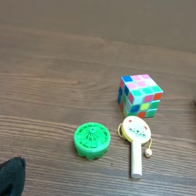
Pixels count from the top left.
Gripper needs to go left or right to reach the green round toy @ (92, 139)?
Left.
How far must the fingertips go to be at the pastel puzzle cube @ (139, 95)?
0.208 m.
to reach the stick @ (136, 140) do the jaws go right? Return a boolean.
True
